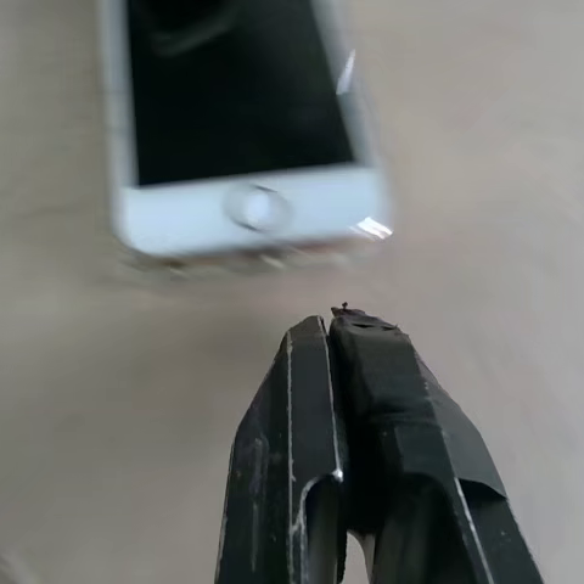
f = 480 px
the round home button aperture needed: 1.3 cm
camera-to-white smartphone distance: 11.0 cm
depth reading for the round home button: 10.5 cm
